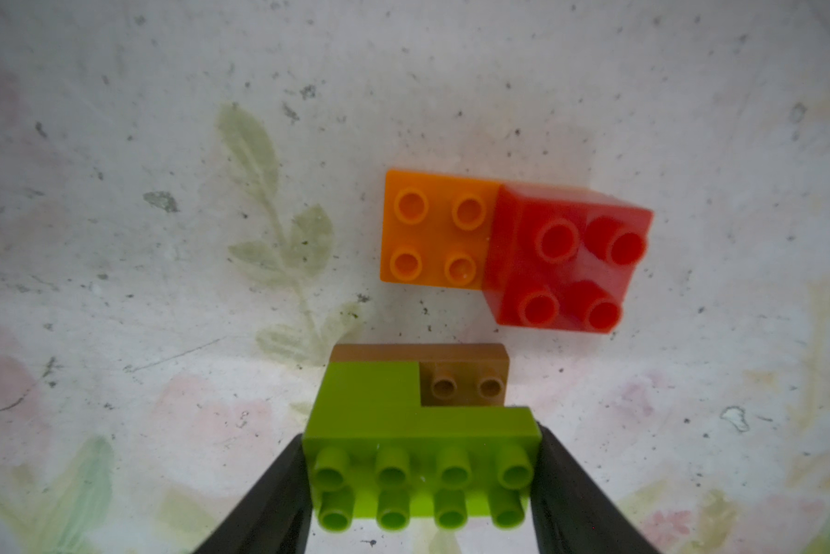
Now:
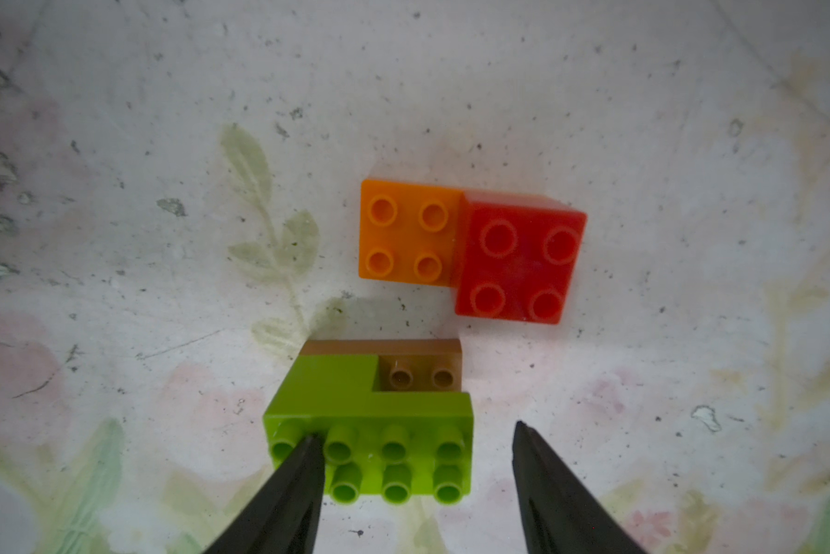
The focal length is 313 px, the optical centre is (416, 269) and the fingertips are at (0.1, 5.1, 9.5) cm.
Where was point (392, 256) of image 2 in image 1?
[420, 258]
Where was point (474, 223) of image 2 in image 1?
[527, 223]
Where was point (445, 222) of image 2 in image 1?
[482, 219]
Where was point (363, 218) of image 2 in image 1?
[388, 214]
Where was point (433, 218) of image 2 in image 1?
[468, 214]
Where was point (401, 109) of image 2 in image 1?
[431, 88]
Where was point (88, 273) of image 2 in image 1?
[64, 277]
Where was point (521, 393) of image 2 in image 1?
[548, 399]
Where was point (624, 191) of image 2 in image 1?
[672, 183]
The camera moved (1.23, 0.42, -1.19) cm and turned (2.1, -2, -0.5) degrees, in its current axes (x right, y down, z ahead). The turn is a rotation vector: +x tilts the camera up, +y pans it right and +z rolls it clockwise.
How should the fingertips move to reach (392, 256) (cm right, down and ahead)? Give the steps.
In image 1: (420, 258)
Lens distortion: small
With the camera's turn undone = (420, 258) rotated by (-2.1, 2, 0.5) degrees = (431, 270)
Disparity in x = 431 - 392 = 39 px
Pixels from centre = 431 - 416 = 15 px
Depth = (focal length * move right - pixels from centre * move ahead) / disparity = (313 * 1.23 - 15 * (-1.19)) / 39 = (384.99 - (-17.85)) / 39 = 402.84 / 39 = 10.3 cm
Right of the camera = (x - centre x) * depth / focal length = (392 - 416) * 10.3 / 313 = -0.8 cm
Down from the camera = (y - centre y) * depth / focal length = (256 - 269) * 10.3 / 313 = -0.4 cm
From the fingertips = (right, down, depth) - fingertips = (-0.8, -0.4, 10.3) - (0.1, 5.1, 9.5) = (-0.9, -5.5, 0.8) cm
Would closing now pinch that exact spot? no
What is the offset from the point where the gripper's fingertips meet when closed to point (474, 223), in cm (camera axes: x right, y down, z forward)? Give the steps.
In image 1: (527, 223)
Lens distortion: small
With the camera's turn undone = (527, 223) rotated by (-2.1, 2, 0.5) degrees = (539, 235)
Disparity in x = 539 - 474 = 65 px
Pixels from centre = 539 - 416 = 123 px
Depth = (focal length * move right - pixels from centre * move ahead) / disparity = (313 * 1.23 - 123 * (-1.19)) / 65 = (384.99 - (-146.37)) / 65 = 531.36 / 65 = 8.2 cm
Right of the camera = (x - centre x) * depth / focal length = (474 - 416) * 8.2 / 313 = 1.5 cm
Down from the camera = (y - centre y) * depth / focal length = (223 - 269) * 8.2 / 313 = -1.2 cm
From the fingertips = (right, down, depth) - fingertips = (1.5, -1.2, 8.2) - (0.1, 5.1, 9.5) = (1.4, -6.3, -1.3) cm
Would closing now pinch that exact spot? no
